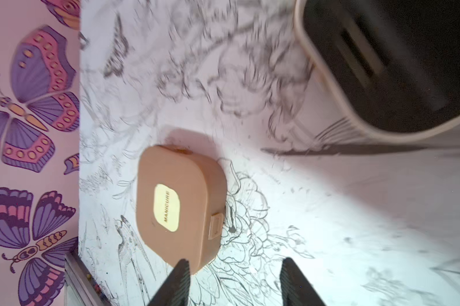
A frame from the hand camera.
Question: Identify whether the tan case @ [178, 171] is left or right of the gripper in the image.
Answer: left

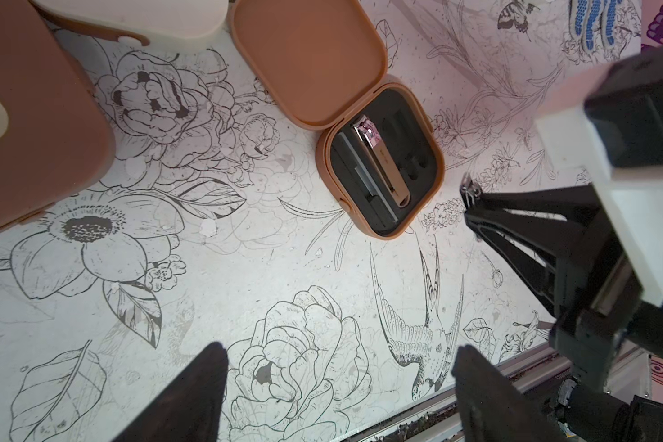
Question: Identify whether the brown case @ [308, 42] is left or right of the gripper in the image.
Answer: left

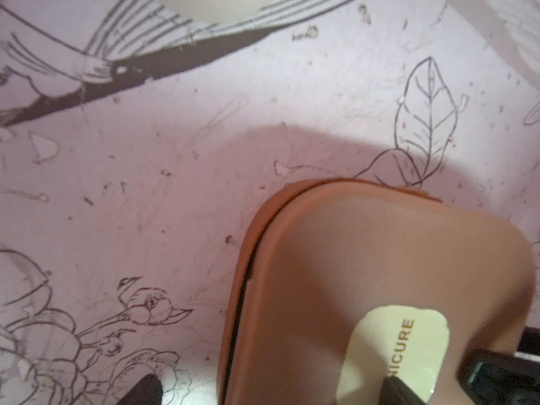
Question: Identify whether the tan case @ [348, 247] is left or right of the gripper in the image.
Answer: right

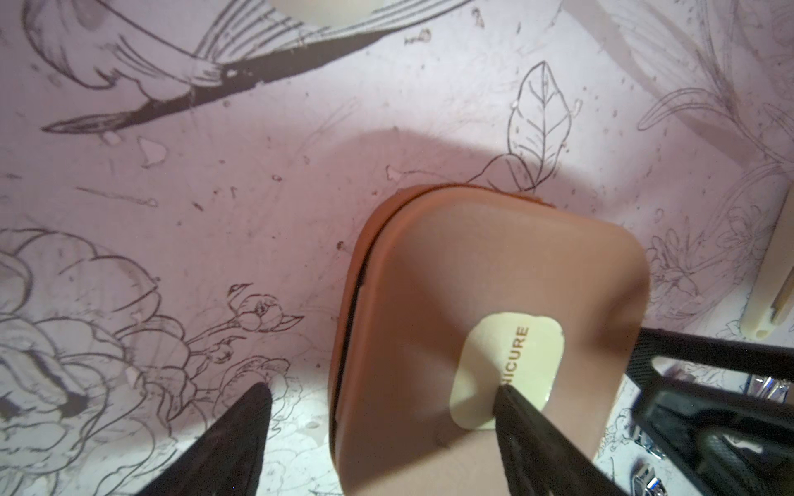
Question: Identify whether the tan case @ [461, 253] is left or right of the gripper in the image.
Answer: right

